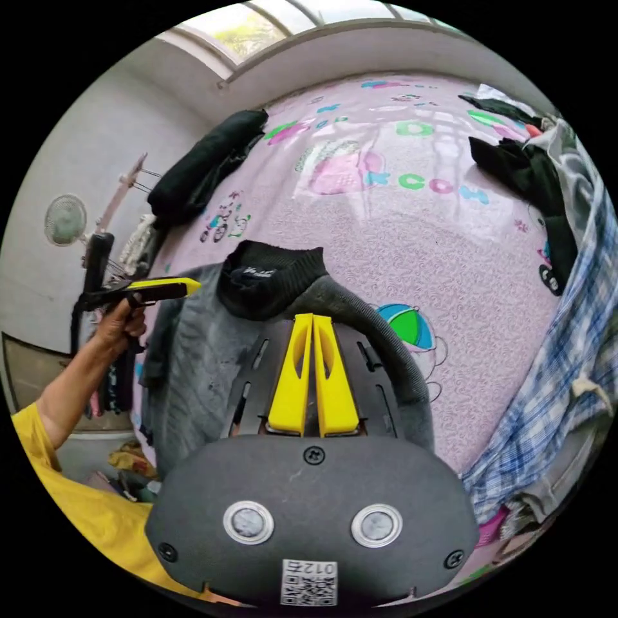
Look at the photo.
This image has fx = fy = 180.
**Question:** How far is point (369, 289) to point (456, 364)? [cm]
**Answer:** 13.8 centimeters

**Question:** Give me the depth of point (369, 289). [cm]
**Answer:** 21.8 centimeters

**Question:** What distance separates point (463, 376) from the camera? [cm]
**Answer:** 15.0 centimeters

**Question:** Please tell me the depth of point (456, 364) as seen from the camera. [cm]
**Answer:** 15.7 centimeters

